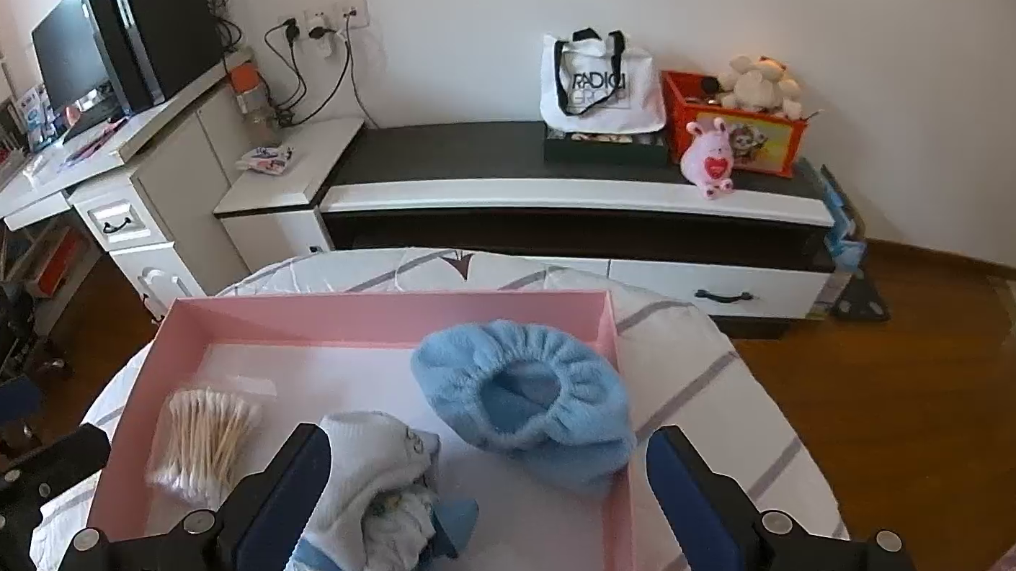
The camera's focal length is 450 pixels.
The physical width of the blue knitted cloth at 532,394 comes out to 0.06 metres.
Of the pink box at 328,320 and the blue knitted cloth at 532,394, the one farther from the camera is the pink box.
